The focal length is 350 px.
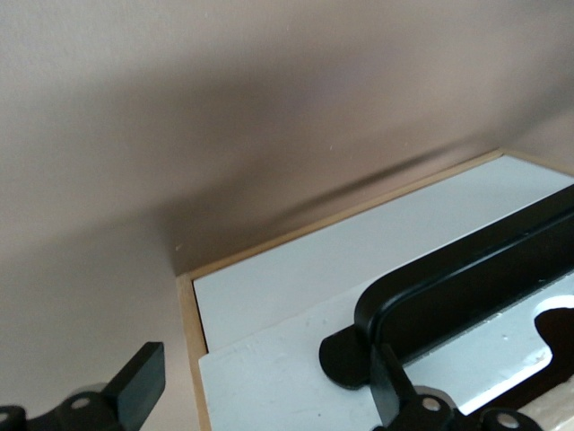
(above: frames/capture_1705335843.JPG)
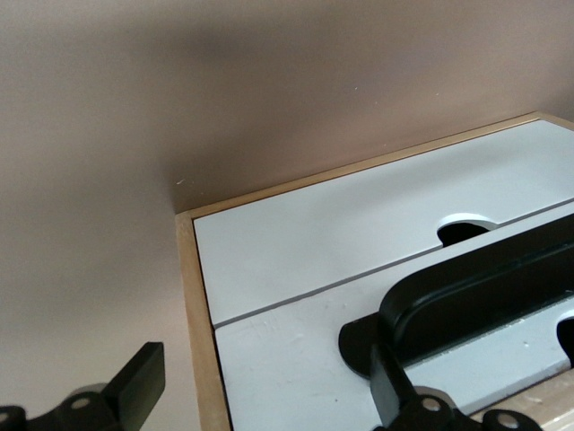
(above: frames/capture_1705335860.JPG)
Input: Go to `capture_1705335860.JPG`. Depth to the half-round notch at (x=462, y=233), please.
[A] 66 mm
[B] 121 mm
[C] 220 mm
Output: C
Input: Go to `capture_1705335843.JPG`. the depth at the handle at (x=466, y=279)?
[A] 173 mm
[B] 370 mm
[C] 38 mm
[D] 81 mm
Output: A
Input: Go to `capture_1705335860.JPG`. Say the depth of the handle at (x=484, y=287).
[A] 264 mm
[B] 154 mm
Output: B
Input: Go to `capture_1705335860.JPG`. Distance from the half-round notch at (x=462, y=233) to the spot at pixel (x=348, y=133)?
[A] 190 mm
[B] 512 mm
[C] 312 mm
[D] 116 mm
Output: D
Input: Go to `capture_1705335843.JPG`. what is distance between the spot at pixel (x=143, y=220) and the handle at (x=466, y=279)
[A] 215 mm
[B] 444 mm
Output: A
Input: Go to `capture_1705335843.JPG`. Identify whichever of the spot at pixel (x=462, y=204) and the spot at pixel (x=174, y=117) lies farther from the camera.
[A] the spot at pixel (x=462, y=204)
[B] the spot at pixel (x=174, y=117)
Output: A
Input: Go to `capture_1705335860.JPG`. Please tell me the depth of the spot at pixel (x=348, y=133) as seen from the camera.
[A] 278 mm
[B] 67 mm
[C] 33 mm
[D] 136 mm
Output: A
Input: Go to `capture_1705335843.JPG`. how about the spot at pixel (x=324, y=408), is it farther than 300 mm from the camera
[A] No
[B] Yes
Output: A
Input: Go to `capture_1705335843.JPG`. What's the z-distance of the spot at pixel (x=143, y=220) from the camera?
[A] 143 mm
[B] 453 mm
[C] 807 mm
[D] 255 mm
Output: D
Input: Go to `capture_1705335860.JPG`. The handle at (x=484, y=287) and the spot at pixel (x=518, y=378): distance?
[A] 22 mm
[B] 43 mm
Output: B
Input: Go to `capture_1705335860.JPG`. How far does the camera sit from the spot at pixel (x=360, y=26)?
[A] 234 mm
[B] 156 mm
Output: A
